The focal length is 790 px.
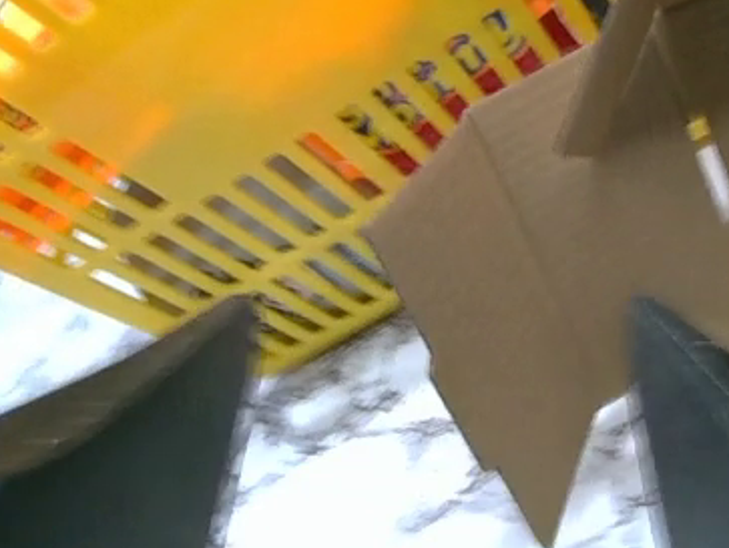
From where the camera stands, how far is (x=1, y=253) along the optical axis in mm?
309

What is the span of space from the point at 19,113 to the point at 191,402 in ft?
0.612

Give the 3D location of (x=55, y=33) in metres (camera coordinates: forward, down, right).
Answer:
(0.238, -0.071, -0.090)

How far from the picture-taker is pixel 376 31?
0.802 feet

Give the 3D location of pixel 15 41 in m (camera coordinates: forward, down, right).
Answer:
(0.239, -0.068, -0.101)

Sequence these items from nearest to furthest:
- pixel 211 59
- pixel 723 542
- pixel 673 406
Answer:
pixel 723 542, pixel 673 406, pixel 211 59

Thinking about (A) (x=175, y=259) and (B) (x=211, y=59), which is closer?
(B) (x=211, y=59)

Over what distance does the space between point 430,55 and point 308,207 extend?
0.261 ft

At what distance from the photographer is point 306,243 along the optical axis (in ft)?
1.041

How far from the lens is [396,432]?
12.92 inches

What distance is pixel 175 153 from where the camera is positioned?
27.7 centimetres

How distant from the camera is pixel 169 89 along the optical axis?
256 mm

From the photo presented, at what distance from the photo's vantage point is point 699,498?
0.098 metres

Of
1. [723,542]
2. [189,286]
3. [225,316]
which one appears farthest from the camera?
[189,286]

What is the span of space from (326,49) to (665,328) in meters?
0.165

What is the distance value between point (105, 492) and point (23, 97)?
196 mm

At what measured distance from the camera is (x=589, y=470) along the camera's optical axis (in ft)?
0.856

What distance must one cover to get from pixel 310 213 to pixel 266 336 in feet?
0.265

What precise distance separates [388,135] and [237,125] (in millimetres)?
52

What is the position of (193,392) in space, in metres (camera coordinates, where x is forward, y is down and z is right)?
(0.118, 0.017, -0.024)

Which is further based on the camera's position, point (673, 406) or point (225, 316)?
point (225, 316)

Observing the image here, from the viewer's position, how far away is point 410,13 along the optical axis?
24.0 centimetres

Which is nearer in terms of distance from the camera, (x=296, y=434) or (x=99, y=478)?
(x=99, y=478)
